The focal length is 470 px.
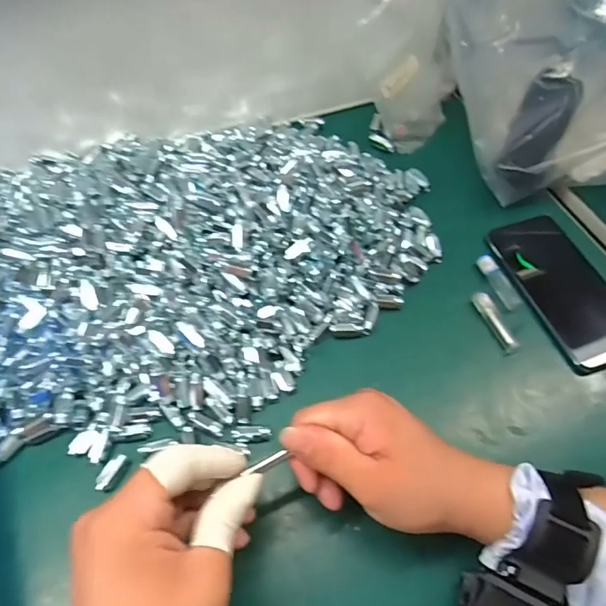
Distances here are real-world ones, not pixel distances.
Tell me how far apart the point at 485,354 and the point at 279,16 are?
1.377 feet

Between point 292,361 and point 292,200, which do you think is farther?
point 292,200

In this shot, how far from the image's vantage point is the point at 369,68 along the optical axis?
0.463 metres

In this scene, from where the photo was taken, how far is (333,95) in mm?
542

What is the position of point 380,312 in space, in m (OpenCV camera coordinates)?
(0.068, 0.008, 0.414)

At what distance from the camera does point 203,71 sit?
51.6 centimetres

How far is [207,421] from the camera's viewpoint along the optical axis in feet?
1.178

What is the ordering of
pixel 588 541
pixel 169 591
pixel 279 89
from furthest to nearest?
pixel 279 89
pixel 588 541
pixel 169 591

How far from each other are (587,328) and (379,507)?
9.33 inches

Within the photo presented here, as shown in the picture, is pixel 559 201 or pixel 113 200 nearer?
pixel 113 200

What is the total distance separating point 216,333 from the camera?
1.230ft

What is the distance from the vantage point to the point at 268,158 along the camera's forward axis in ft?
1.491

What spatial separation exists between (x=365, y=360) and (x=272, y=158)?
0.214 metres

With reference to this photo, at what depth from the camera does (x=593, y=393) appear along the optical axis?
0.373 m

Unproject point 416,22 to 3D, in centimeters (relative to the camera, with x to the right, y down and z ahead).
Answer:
(12.0, -29.7, 49.3)

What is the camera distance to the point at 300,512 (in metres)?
0.332

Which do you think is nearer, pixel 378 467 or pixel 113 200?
pixel 378 467

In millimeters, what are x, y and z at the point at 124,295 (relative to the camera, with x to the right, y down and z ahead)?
(-146, -6, 386)

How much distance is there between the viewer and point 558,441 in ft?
1.154

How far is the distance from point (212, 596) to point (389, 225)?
329 mm

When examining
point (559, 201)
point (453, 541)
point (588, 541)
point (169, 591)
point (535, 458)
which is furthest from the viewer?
point (559, 201)

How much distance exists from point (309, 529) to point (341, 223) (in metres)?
0.253

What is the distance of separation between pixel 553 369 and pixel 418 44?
368mm
